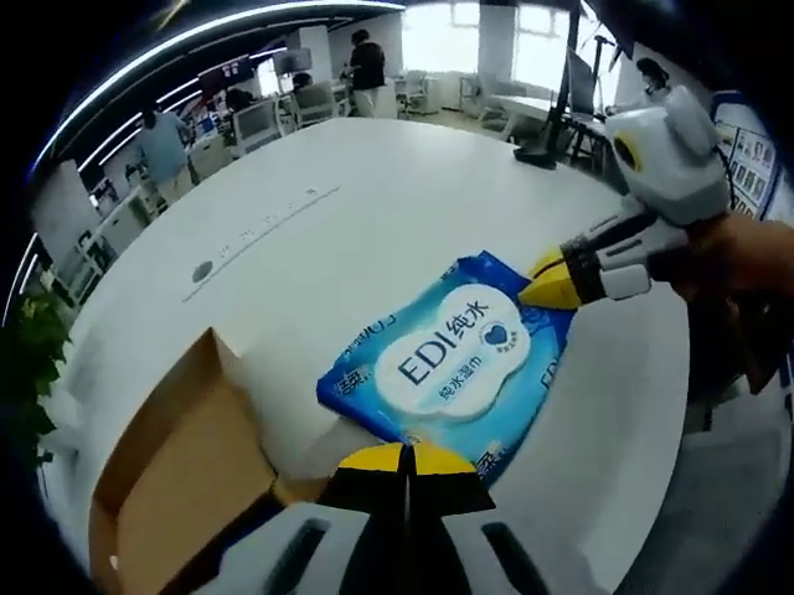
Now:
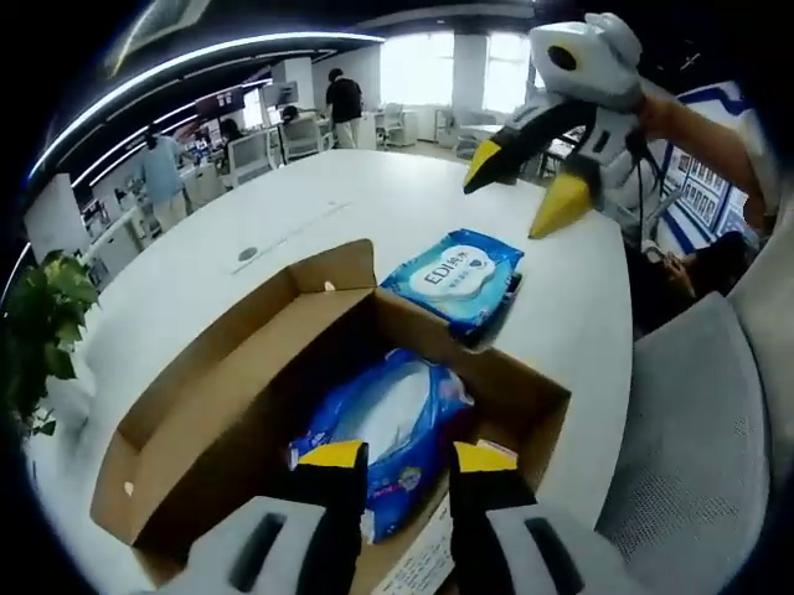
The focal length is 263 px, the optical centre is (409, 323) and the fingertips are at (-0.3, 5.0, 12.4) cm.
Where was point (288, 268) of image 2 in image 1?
[210, 332]
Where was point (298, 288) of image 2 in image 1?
[219, 363]
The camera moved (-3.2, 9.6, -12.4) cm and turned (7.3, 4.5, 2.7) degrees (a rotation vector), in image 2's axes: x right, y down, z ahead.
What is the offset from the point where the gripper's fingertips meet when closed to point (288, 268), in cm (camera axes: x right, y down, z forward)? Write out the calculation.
Match in image 1: (210, 332)
Lens distortion: too large to triangulate
Estimated depth ≈ 27.9 cm
Right of the camera ≈ -14.1 cm
Down from the camera ≈ -6.4 cm
Offset = (right, down, depth) - fingertips = (-14.1, -6.4, 27.9) - (-0.3, 5.0, 12.4) = (-13.8, -11.4, 15.5) cm
Between the fingers? no
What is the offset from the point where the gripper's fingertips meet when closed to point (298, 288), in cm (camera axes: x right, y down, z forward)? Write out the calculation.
Match in image 1: (219, 363)
Lens distortion: too large to triangulate
Estimated depth ≈ 28.8 cm
Right of the camera ≈ -13.1 cm
Down from the camera ≈ -4.1 cm
Offset = (right, down, depth) - fingertips = (-13.1, -4.1, 28.8) - (-0.3, 5.0, 12.4) = (-12.8, -9.1, 16.4) cm
Between the fingers? no
